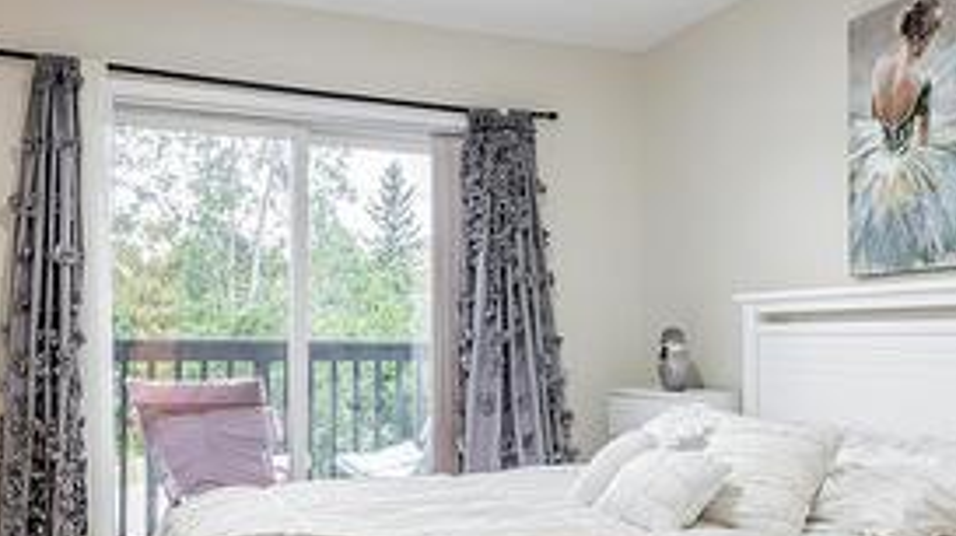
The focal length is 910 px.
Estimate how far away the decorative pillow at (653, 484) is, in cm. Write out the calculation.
Edges: (602, 491), (721, 491)
True size ≈ 33.0 cm
Size in pixels = 721 - 602 = 119 px
Depth = focal length × true size / size in pixels = 910 × 33.0 / 119 = 252.4 cm
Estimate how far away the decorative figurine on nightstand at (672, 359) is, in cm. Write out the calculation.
Edges: (675, 326), (674, 392)
True size ≈ 30.1 cm
Size in pixels = √((675 - 674)² + (392 - 326)²) = 66 px
Depth = focal length × true size / size in pixels = 910 × 30.1 / 66 = 415.0 cm
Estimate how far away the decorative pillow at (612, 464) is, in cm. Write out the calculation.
Edges: (573, 498), (646, 429)
True size ≈ 31.4 cm
Size in pixels = √((646 - 573)² + (498 - 429)²) = 100 px
Depth = focal length × true size / size in pixels = 910 × 31.4 / 100 = 285.7 cm
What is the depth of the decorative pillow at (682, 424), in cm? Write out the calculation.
Edges: (643, 424), (721, 424)
True size ≈ 25.4 cm
Size in pixels = 721 - 643 = 78 px
Depth = focal length × true size / size in pixels = 910 × 25.4 / 78 = 296.3 cm
